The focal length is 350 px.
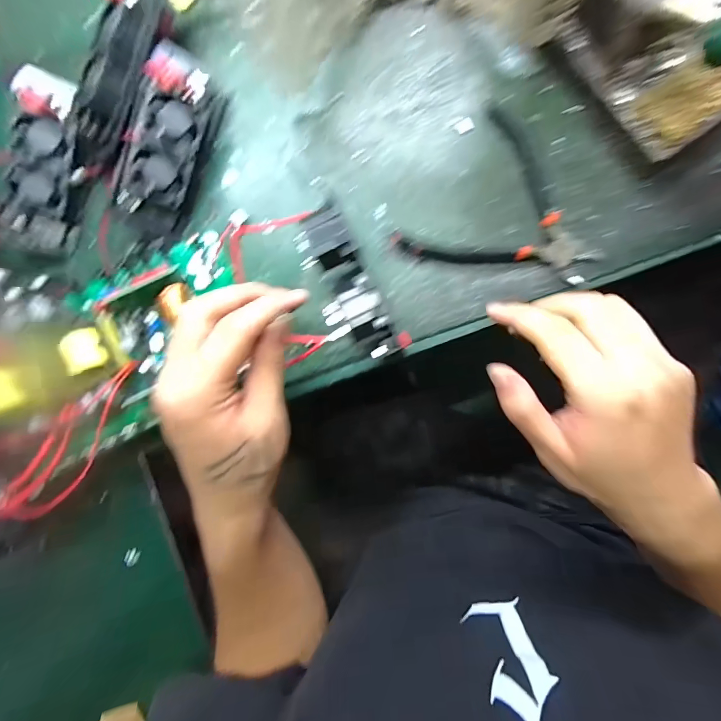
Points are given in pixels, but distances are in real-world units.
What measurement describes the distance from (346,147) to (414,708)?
38.4 centimetres

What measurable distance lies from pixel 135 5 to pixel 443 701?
510 millimetres

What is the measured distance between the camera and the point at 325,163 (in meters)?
0.298

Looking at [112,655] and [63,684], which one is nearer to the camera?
[63,684]

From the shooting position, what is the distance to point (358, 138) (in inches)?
11.61

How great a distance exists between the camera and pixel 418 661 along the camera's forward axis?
8.48 inches

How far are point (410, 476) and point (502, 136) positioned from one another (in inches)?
14.59

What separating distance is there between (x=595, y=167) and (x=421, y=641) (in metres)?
0.361

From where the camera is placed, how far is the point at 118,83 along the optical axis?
0.271m

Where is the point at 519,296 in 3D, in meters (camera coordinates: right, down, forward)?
(0.125, -0.050, 0.277)

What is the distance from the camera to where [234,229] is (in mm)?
300

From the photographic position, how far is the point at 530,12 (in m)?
0.250

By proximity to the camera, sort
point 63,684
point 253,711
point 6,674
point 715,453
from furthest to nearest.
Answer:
point 715,453 > point 63,684 > point 6,674 > point 253,711

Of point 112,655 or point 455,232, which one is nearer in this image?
point 455,232

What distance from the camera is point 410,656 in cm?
21.9

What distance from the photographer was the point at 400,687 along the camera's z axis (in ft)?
0.658

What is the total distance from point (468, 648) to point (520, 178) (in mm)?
334

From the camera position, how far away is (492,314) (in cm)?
23.1

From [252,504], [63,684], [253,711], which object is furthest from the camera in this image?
[63,684]

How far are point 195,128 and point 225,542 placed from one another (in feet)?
1.016

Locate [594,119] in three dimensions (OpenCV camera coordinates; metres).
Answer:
(0.174, -0.179, 0.262)

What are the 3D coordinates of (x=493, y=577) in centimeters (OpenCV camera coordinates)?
(10.8, 17.6, 28.6)

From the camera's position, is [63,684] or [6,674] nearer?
[6,674]
